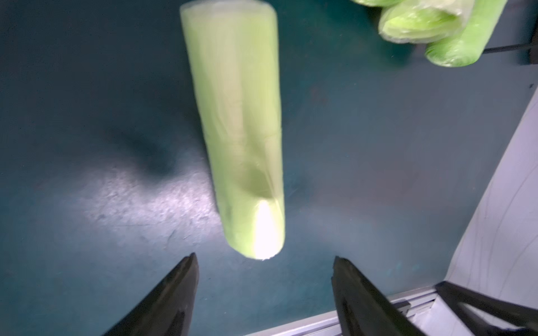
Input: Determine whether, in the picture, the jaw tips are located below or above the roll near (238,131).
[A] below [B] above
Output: [A]
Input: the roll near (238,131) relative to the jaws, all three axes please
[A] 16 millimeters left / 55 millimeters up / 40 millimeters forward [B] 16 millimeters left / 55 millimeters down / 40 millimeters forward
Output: [A]
